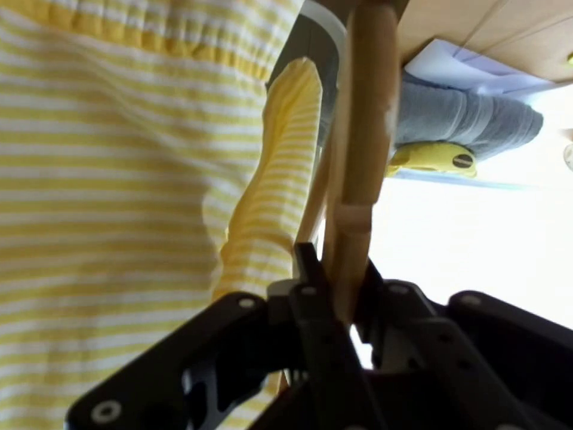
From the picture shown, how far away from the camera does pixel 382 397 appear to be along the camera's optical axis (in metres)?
0.089

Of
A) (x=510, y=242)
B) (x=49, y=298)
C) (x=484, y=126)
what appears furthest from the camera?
(x=510, y=242)

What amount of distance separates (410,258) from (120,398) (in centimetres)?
99.0

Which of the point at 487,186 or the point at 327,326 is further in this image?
the point at 487,186

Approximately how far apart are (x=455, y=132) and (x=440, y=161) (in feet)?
0.199

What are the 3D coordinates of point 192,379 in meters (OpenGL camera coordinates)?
(-0.020, -0.036, -0.093)

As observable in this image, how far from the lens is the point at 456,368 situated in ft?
0.297

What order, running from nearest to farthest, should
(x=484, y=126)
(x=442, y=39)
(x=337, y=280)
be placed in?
(x=337, y=280), (x=442, y=39), (x=484, y=126)

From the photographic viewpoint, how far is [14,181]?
0.199m

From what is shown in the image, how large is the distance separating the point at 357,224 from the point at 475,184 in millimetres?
1027

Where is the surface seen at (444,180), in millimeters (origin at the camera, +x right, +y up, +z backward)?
(367, 81, -1056)

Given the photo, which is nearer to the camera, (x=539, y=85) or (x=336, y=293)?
(x=336, y=293)

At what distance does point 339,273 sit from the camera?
13.9cm

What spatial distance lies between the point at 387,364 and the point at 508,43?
2.513 ft

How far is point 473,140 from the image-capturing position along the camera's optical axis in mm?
824

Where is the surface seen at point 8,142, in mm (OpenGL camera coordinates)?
(-131, 34, -197)

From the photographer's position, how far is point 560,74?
2.640 ft

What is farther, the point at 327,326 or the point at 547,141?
the point at 547,141

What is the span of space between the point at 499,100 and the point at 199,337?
83.4 cm

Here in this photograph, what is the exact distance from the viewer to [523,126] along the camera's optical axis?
811 mm

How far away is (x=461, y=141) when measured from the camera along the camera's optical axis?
0.831m

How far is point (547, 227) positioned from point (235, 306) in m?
1.131

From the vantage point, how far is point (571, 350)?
104 mm
